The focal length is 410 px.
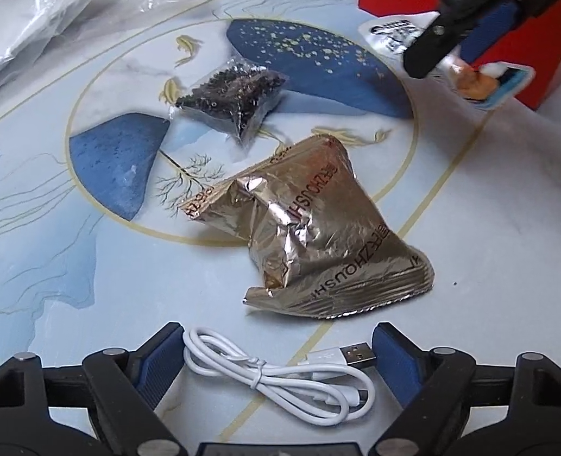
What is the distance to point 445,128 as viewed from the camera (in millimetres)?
264

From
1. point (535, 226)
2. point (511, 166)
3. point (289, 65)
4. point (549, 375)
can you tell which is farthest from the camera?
point (289, 65)

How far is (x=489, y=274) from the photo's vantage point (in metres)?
0.198

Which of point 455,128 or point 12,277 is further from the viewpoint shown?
point 455,128

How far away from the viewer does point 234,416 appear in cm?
15.6

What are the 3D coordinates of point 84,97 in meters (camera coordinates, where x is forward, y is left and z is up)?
(0.278, 0.151, 0.101)

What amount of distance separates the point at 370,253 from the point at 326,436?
0.260 ft

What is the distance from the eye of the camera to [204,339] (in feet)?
0.510

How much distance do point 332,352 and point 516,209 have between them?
0.156 m

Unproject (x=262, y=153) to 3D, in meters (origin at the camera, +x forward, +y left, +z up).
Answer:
(0.243, 0.011, 0.045)

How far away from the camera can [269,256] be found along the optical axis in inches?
6.48

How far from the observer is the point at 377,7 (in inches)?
13.96

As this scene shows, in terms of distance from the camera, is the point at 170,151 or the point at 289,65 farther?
the point at 289,65

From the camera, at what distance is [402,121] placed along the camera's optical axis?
0.266 meters

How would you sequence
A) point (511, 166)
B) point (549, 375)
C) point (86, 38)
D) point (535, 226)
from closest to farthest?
point (549, 375) → point (535, 226) → point (511, 166) → point (86, 38)

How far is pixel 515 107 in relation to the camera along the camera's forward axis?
0.289 metres

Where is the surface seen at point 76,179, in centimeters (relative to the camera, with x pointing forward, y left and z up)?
(22.9, 12.6, 3.0)

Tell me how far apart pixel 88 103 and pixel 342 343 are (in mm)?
246

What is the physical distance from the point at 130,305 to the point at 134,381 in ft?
0.297

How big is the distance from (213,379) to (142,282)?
0.061 metres

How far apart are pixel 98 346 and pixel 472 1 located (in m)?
0.224

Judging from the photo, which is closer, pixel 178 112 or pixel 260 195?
pixel 260 195

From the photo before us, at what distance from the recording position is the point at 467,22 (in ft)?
0.505
